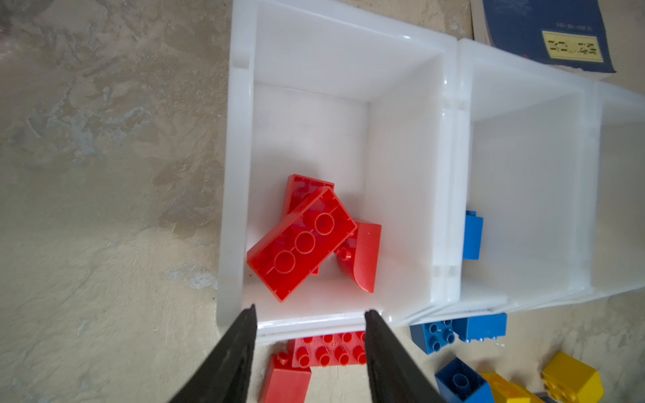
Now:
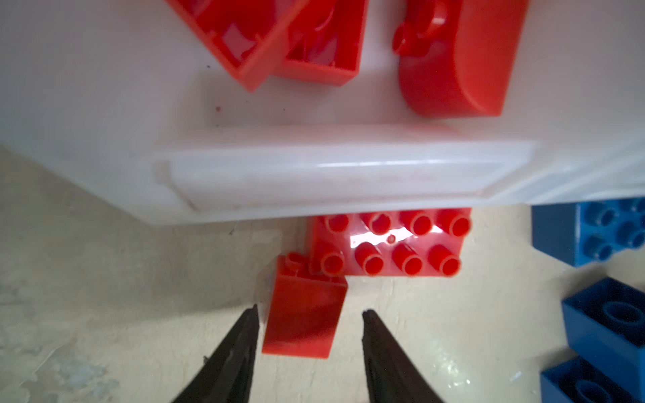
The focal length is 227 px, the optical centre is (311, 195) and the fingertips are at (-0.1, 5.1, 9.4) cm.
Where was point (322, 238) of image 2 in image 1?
[299, 346]
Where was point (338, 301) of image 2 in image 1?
[306, 383]
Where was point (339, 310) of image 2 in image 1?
[306, 389]
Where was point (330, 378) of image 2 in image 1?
out of view
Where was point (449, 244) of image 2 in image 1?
[362, 345]
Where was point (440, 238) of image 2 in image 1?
[358, 342]
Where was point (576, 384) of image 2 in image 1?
out of view
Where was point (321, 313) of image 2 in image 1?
[296, 391]
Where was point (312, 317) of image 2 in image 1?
[291, 394]
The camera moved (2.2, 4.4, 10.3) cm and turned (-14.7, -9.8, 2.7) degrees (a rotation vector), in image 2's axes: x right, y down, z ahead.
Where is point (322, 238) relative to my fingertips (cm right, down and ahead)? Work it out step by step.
Same point in image 1: (299, 346)
Lens distortion: small, but non-square pixels can throw off triangulation
Depth: about 8.8 cm
Right of the camera = (x - centre x) * depth / focal length = (322 - 311) * 8.8 / 227 = 0.4 cm
Down from the camera = (y - centre y) * depth / focal length = (238 - 195) * 8.8 / 227 = 1.7 cm
From the fingertips = (right, down, depth) - fingertips = (0.4, 1.7, 8.8) - (-0.1, 5.1, 9.4) = (0.5, -3.4, -0.6) cm
Between the fingers? no
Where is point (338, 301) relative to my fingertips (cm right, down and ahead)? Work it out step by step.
Same point in image 1: (306, 383)
Lens distortion: small
Without the rotation = (306, 383) rotated by (14.7, 9.8, -2.7) degrees = (349, 301)
Disparity in x = 349 - 338 = 11 px
Pixels from centre = 349 - 311 = 38 px
Depth = (focal length * move right - pixels from centre * move ahead) / disparity = (227 * 2.2 - 38 * 10.3) / 11 = (499.4 - 391.4) / 11 = 108 / 11 = 9.8 cm
Right of the camera: about 1.1 cm
Down from the camera: about 4.3 cm
From the fingertips = (right, down, depth) - fingertips = (1.1, 4.3, 9.8) - (-0.1, 5.1, 9.4) = (1.2, -0.8, 0.4) cm
Between the fingers? maybe
